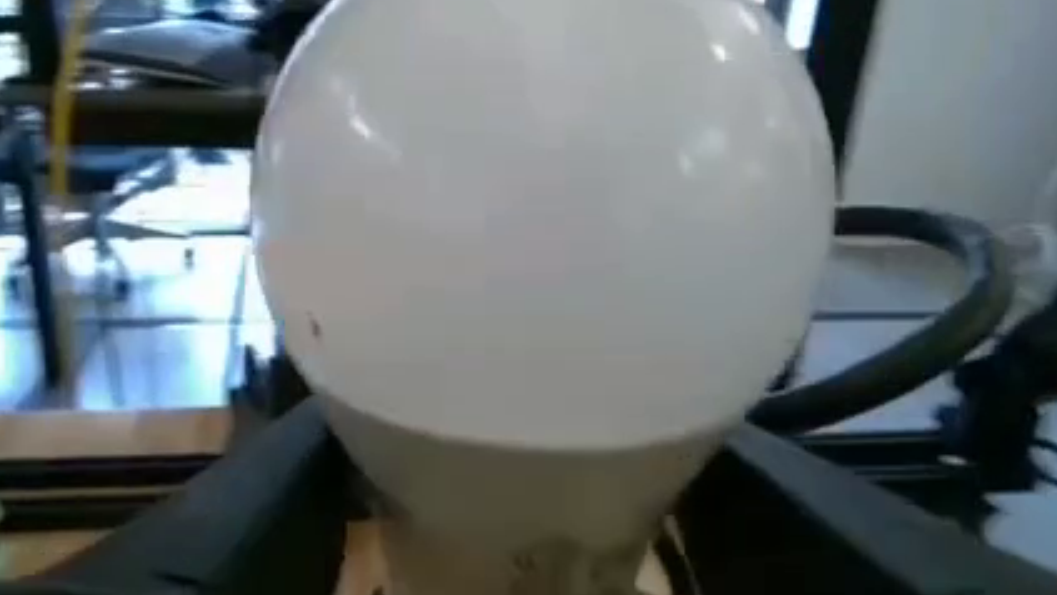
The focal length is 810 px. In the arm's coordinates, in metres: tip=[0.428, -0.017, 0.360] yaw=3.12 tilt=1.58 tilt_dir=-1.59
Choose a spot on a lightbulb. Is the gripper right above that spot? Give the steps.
Lightbulb: at (545, 151)
Going straight down, the gripper lands: below the picture
Error right in the picture ≈ 0.001 m
Error up in the picture ≈ -0.028 m (as if seen from straight overhead; perspective puts the point's pixel above the landing spot)
Picture right, in the arm's axes = (cos(yaw), sin(yaw)) = (cos(3.12), sin(3.12)) = (-1.000, 0.022)
Picture up, in the arm's axes = (-sin(yaw), cos(yaw)) = (-0.022, -1.000)
Move = error right * picture right + error up * picture up = 0.001 * (-1.000, 0.022) + (-0.028) * (-0.022, -1.000) = (0.000, 0.028) m
Target = tip + move = (0.428, -0.017) + (0.000, 0.028) = (0.428, 0.011) m
Distance to move = sqrt(0.000^2 + 0.028^2) = 0.028 m
Lined up (within 0.02 m)? 0.028 >= 0.02, so no
